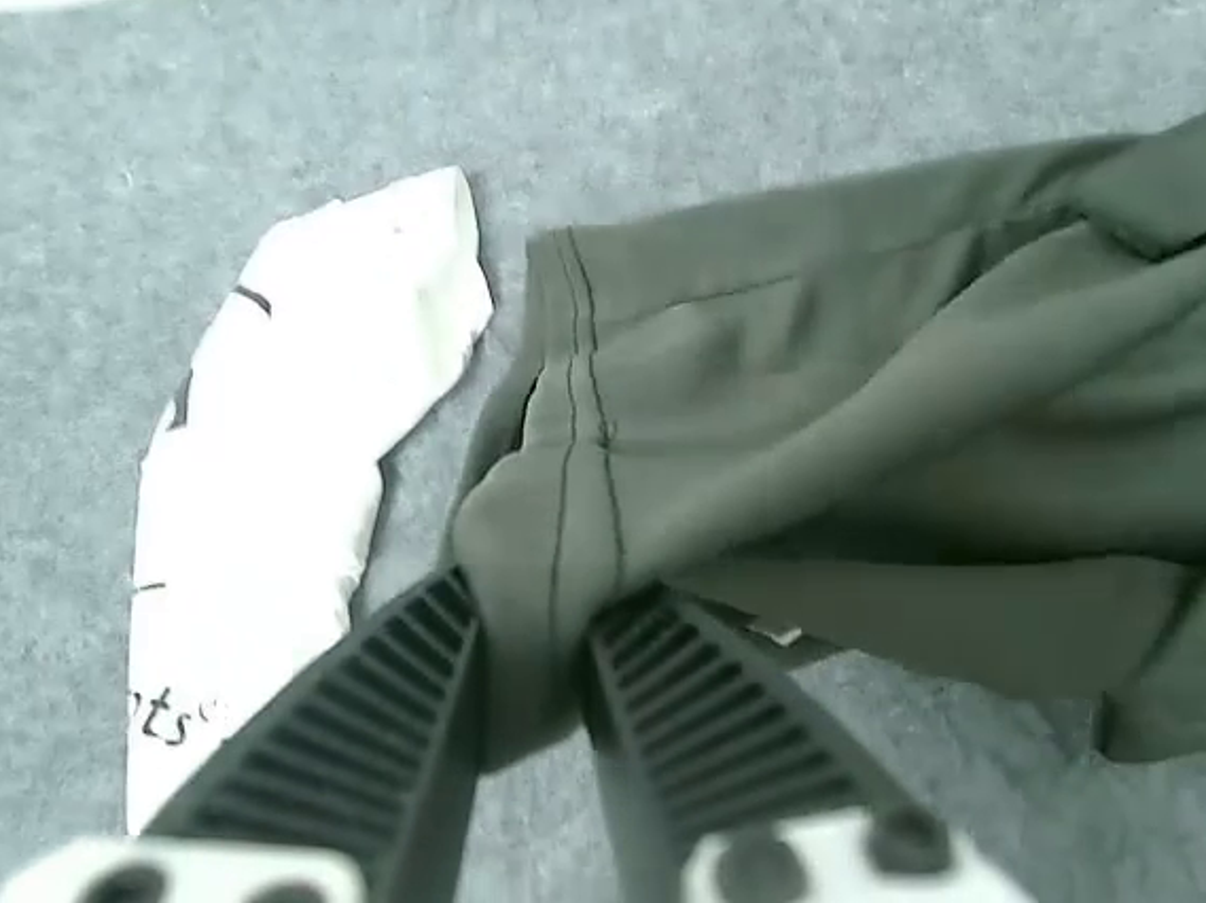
The maximum extent of the white shirt at pixel (304,456) is roughly 238mm.
